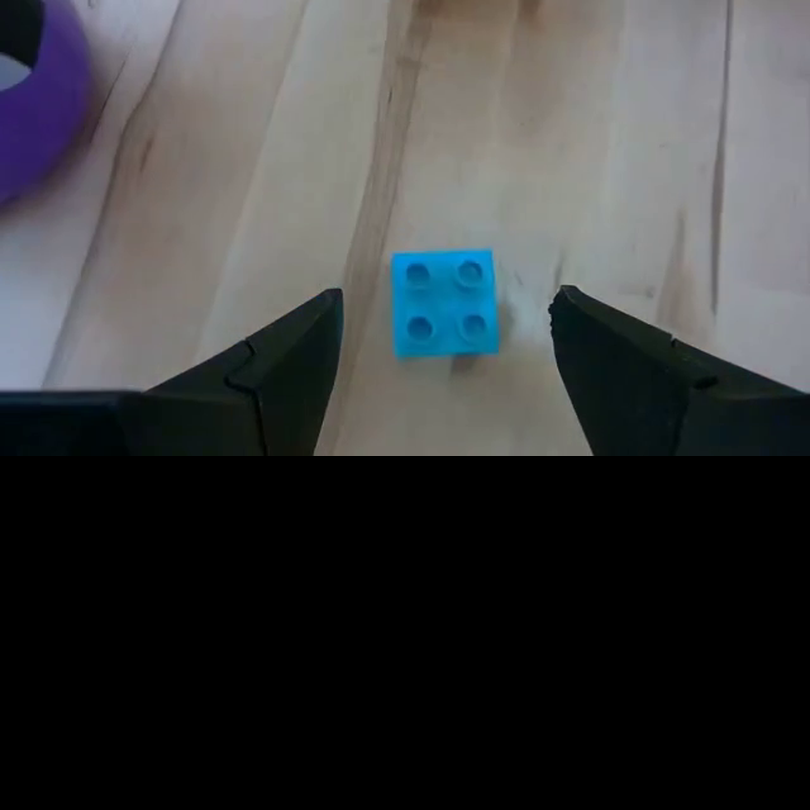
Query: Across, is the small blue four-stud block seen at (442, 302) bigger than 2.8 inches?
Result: no
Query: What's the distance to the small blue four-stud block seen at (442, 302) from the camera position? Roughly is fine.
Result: Maybe 5 inches.
